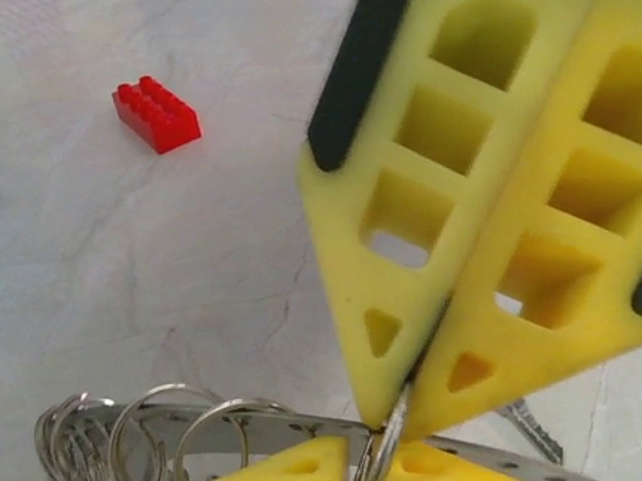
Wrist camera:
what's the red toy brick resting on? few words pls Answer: A pale, veined surface
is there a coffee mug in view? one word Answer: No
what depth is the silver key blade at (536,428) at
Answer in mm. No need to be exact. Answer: 227mm.
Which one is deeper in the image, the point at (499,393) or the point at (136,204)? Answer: The point at (136,204).
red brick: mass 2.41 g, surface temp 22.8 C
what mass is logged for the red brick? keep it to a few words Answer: 2.41 g
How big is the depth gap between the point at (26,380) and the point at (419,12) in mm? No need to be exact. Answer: 194mm.
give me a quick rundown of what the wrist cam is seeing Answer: Yellow gripper fingers with square cutouts and black strips fill the right side, with a metal strip and several metal rings along the bottom. A red toy brick sits by itself at the upper left on a pale, faintly veined surface. Part of a silver, key-like piece of metal shows at the lower right.
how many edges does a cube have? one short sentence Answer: A cube has 12 edges.
